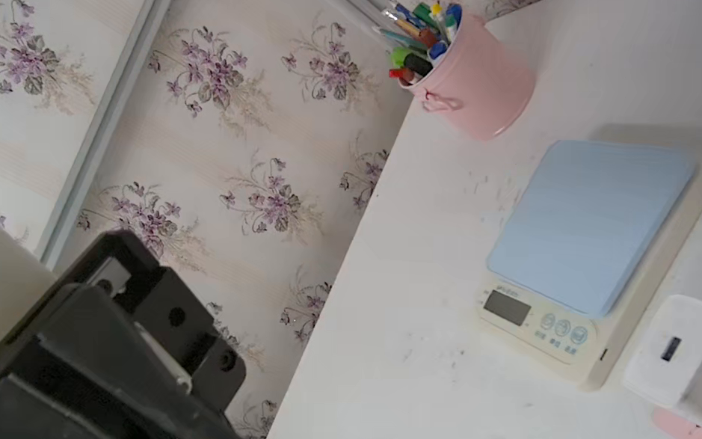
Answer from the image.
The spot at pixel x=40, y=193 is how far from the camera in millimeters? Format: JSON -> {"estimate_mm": 619}
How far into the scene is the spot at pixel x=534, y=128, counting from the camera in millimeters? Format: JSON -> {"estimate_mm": 575}
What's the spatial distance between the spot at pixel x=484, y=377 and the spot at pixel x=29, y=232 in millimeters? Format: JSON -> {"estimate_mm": 579}
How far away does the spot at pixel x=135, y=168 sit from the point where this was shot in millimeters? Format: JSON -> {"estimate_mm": 681}
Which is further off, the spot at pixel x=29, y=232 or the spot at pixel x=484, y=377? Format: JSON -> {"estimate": "spot at pixel x=29, y=232"}
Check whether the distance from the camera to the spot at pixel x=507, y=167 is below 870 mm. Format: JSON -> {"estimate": true}
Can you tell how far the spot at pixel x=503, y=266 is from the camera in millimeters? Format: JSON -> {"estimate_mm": 473}
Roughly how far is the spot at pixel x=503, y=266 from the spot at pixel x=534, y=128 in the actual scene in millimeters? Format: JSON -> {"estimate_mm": 170}
